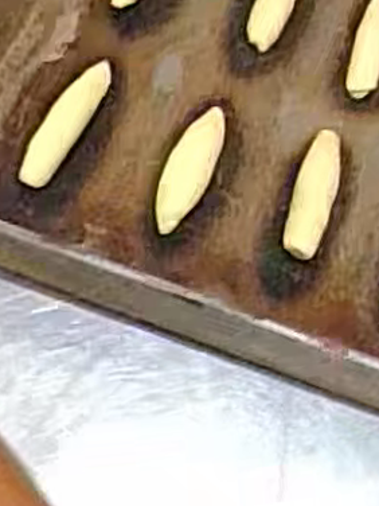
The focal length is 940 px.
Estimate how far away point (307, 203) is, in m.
0.442
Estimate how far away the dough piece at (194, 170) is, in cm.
45.1
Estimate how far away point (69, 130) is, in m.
0.453
